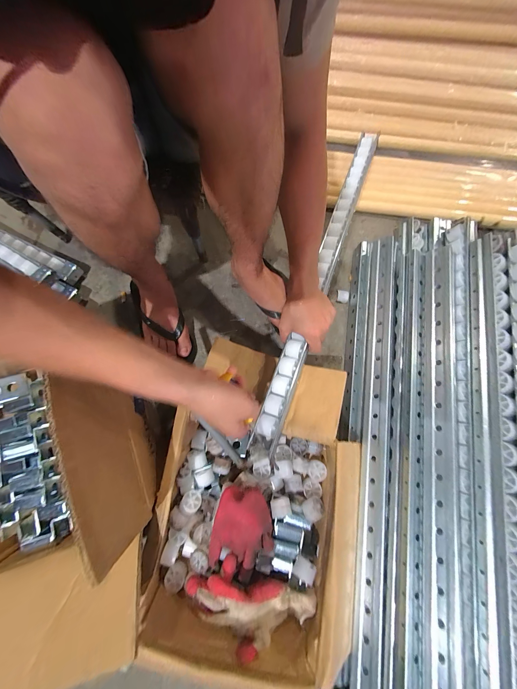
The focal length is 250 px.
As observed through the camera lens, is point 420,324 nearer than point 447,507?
No

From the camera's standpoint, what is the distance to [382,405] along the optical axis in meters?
0.447

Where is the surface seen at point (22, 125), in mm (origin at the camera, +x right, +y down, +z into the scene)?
(-153, -143, 163)

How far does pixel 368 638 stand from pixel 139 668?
40.1cm

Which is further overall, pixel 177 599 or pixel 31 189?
pixel 177 599

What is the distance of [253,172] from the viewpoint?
10.36 inches

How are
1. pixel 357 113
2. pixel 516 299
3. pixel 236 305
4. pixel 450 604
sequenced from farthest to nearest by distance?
pixel 357 113, pixel 236 305, pixel 516 299, pixel 450 604

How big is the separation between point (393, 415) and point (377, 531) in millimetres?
186

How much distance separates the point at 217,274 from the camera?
0.614 m

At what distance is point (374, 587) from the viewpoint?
38.8cm

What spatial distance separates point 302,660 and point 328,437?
314mm

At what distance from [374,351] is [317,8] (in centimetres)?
44.0

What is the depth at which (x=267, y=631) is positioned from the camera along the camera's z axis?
0.395 metres

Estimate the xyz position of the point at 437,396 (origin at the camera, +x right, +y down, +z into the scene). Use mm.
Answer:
(294, 85, 410)

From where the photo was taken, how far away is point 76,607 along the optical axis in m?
0.327

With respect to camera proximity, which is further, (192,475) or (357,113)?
(357,113)

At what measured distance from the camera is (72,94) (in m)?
0.163

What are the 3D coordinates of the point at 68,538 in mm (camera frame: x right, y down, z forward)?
(-310, 317, 408)

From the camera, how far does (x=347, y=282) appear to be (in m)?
0.601

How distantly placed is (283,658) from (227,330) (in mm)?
555

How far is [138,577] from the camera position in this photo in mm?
328

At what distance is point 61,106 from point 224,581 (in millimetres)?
568

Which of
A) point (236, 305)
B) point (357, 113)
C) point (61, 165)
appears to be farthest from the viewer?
point (357, 113)
